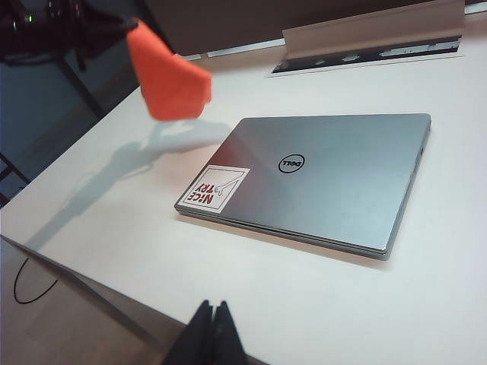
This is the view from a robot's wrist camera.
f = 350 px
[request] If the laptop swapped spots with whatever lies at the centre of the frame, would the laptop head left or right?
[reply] left
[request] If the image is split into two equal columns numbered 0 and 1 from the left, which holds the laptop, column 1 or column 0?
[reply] column 1
